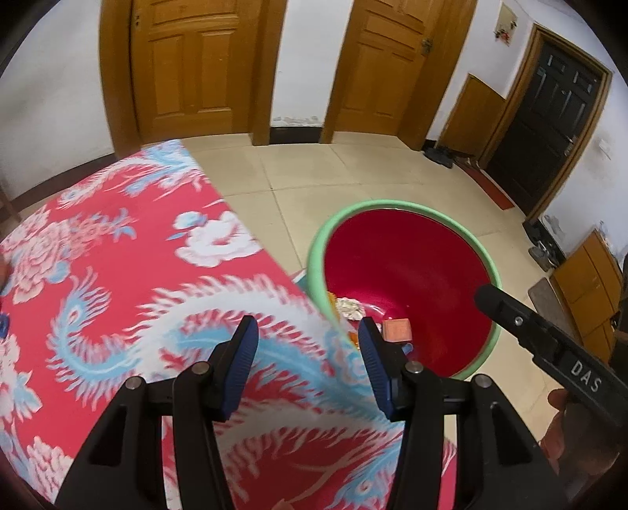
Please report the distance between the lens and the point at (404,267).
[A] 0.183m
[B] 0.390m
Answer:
B
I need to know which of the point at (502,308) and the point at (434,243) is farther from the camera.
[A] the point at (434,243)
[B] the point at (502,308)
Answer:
A
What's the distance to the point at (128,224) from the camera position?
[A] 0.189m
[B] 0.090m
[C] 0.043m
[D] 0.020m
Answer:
A
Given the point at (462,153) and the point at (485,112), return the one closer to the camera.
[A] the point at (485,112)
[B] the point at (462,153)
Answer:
A
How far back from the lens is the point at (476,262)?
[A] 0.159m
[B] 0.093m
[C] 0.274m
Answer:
C
